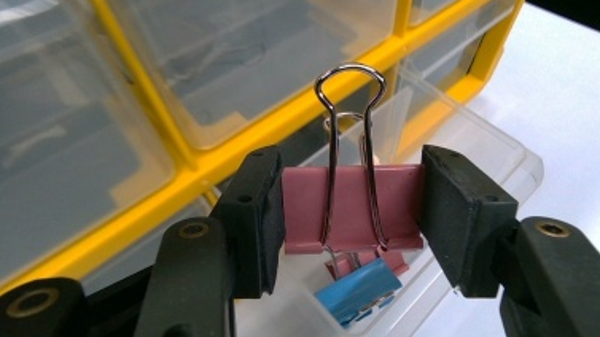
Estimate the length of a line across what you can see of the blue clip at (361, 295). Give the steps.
Real size ≈ 2.1 cm
Endpoints: (349, 274), (370, 311)
Apparent size = sqrt((370 - 349)^2 + (311 - 274)^2) = 43 px
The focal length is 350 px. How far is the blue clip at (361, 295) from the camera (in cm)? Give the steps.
Distance from the camera = focal length * real size / apparent size = 350 * 2.1 / 43 = 17.1 cm
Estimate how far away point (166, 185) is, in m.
0.128
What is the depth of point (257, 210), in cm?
7.2
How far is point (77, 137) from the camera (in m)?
0.095
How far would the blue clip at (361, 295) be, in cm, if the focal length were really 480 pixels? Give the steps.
Distance from the camera = focal length * real size / apparent size = 480 * 2.1 / 43 = 23.4 cm
